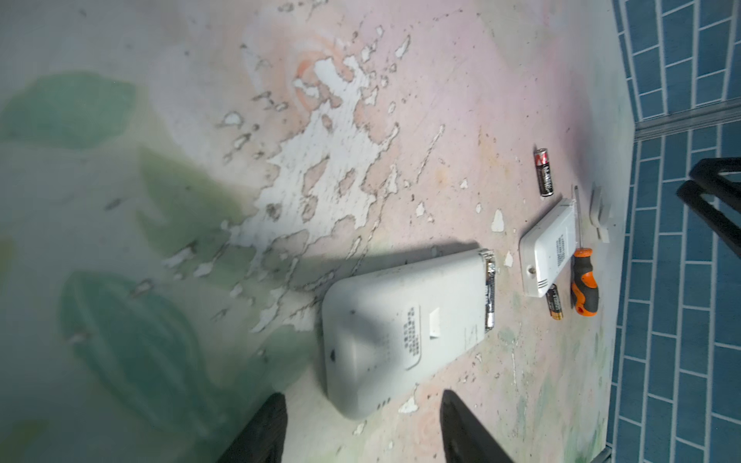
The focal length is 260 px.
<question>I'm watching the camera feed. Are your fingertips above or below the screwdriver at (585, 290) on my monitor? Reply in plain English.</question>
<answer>In the frame, the fingertips are below the screwdriver at (585, 290).</answer>
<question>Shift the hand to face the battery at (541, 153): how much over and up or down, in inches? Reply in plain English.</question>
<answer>Move 6.7 inches right and 2.3 inches up.</answer>
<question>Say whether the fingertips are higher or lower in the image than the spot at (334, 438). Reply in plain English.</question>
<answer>The fingertips are higher in the image.</answer>
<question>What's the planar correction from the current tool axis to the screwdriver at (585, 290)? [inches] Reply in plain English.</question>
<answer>Shift 11.1 inches right and 3.7 inches down.</answer>
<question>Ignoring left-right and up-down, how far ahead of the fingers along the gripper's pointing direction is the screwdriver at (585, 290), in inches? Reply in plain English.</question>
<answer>About 8.0 inches.</answer>
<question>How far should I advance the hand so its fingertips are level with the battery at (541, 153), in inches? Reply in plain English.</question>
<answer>Something like 7.4 inches.</answer>
